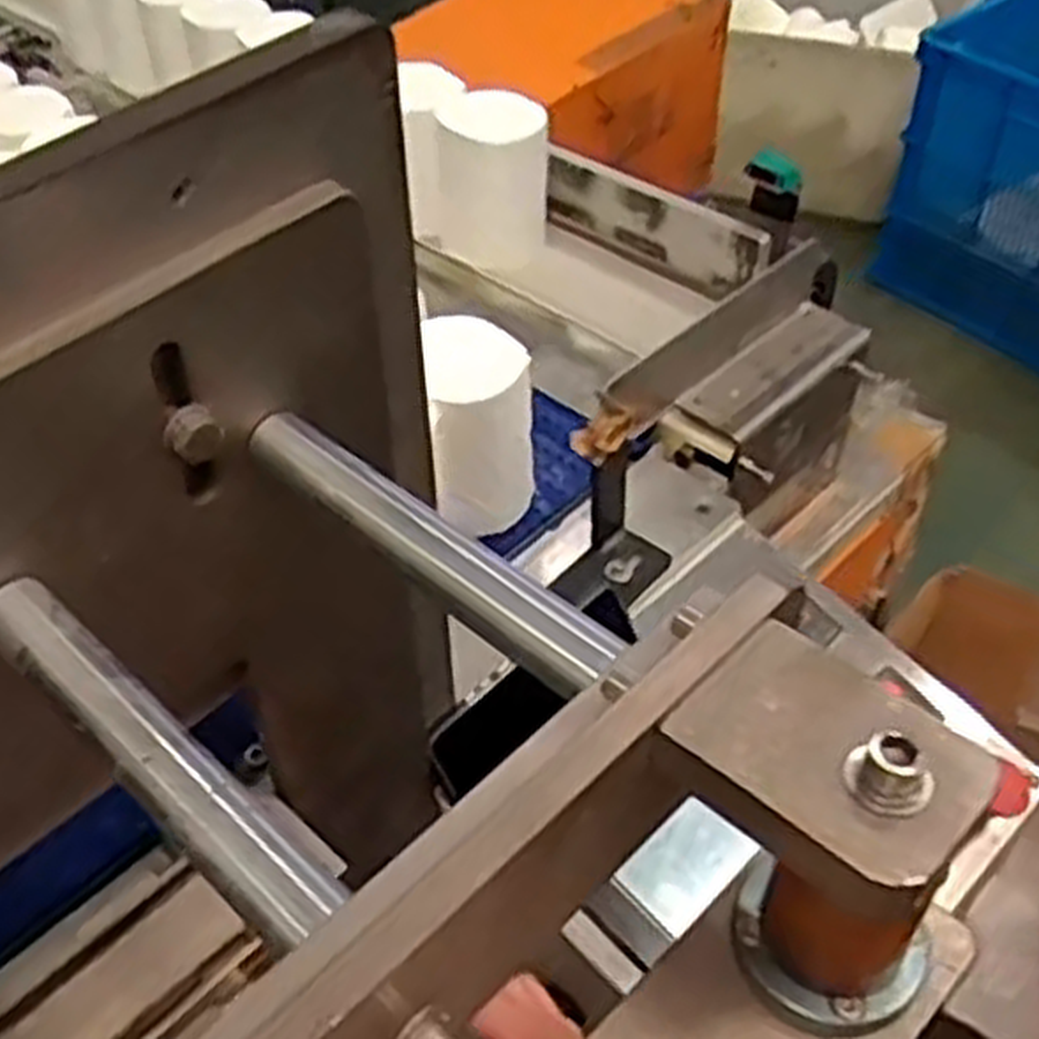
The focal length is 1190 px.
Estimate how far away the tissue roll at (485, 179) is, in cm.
104.4
